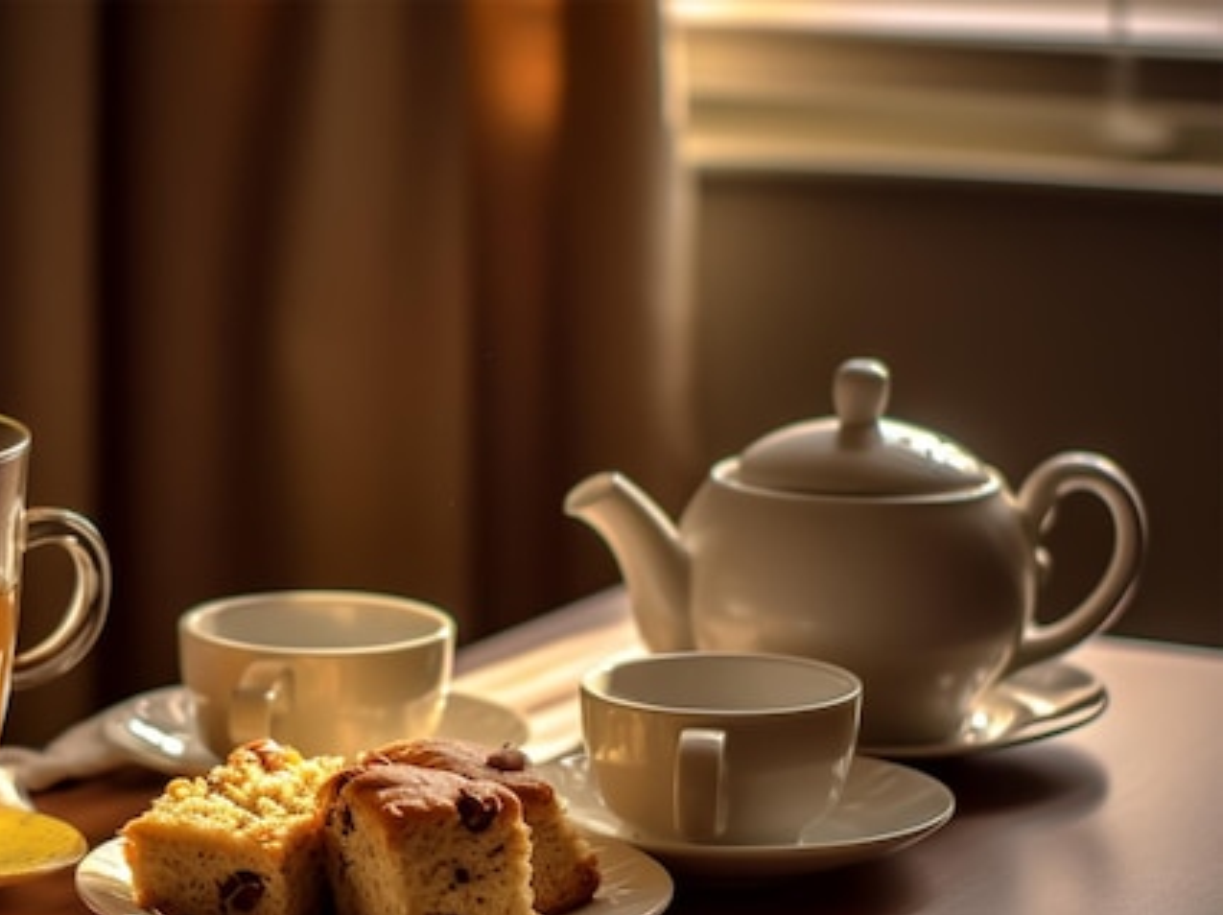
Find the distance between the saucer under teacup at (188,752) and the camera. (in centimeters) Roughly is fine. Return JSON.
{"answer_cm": 141}
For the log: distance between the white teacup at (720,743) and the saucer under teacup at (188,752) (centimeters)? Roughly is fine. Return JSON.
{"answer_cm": 23}
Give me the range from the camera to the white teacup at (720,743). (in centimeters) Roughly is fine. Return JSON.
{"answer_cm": 126}
